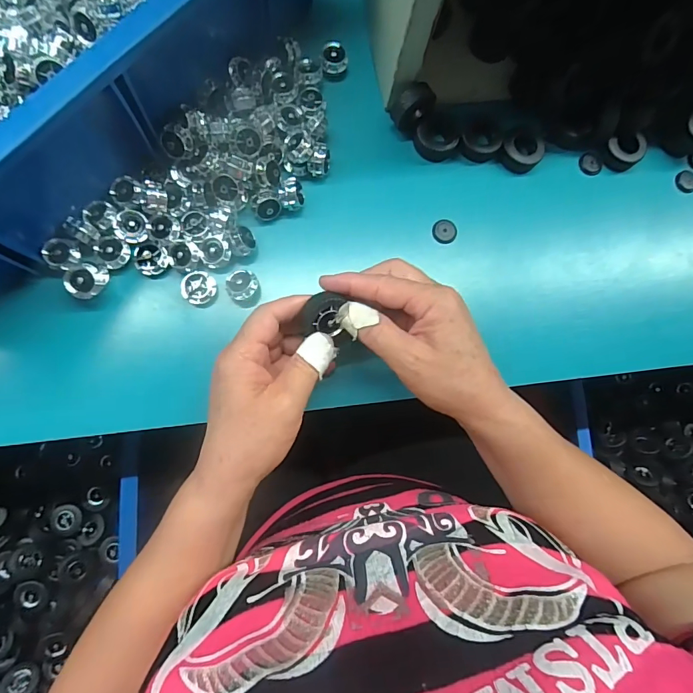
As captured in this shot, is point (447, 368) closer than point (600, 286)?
Yes

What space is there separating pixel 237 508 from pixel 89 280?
0.19 meters

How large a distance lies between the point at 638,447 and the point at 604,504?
37.1 cm

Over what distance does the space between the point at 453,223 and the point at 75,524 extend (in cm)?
54.0

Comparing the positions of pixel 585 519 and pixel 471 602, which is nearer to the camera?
pixel 471 602

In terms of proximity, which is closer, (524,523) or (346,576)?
(346,576)

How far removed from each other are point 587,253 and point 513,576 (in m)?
0.30

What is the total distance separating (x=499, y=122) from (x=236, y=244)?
27.1cm

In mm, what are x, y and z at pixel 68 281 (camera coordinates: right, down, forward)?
(-198, -46, 299)

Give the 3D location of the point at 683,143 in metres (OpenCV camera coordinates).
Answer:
(0.322, -0.193, 0.399)

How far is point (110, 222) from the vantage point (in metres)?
0.32

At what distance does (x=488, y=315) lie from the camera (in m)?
0.36

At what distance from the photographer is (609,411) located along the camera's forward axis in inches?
23.50

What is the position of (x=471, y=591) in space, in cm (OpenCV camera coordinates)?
(6.3, 12.3, 21.0)

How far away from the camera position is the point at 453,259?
0.36 m

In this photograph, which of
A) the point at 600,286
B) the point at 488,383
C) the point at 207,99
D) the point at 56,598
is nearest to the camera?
the point at 488,383

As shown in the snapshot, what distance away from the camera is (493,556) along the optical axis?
0.23 m

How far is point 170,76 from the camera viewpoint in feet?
0.96

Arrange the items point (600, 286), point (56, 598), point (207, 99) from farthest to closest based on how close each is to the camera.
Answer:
point (56, 598)
point (600, 286)
point (207, 99)

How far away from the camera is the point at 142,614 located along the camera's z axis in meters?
0.25

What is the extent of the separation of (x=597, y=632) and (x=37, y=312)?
0.41 m

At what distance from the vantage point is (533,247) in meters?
0.38

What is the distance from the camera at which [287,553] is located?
26.2 centimetres
